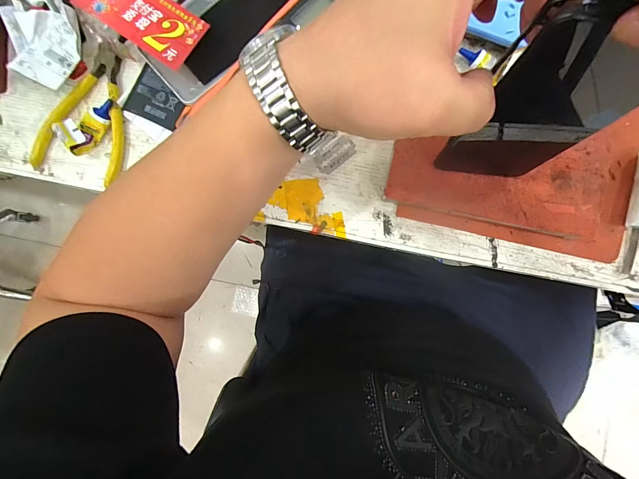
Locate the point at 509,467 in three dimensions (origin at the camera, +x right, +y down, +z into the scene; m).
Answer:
(0.120, 0.144, 0.206)

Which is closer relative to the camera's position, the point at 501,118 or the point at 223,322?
the point at 501,118

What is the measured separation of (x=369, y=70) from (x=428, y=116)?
34 mm

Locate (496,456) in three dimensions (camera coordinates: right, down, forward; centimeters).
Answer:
(11.5, 14.1, 21.2)

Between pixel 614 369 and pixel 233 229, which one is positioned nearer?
pixel 233 229

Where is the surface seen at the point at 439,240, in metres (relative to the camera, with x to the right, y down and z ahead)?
(0.113, 0.001, 0.309)

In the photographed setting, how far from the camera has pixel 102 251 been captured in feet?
0.69

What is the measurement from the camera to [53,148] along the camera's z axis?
1.052 ft

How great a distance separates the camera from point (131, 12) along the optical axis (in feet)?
0.95

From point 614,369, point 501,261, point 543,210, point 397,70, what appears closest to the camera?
point 397,70

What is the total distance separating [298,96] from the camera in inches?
6.36

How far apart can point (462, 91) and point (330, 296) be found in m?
0.36

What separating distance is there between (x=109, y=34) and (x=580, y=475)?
0.49 metres

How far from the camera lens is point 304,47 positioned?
6.04 inches

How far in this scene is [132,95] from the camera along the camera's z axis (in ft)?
1.06

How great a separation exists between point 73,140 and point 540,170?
1.376ft

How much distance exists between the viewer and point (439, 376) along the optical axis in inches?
11.12

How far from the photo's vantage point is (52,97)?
332mm

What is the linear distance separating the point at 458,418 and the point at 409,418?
36mm

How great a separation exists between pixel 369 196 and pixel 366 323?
8.46 inches

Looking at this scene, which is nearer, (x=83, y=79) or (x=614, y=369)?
(x=83, y=79)

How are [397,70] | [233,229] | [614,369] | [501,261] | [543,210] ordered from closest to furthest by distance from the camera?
[397,70], [233,229], [543,210], [501,261], [614,369]

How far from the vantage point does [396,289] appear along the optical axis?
49.3 centimetres
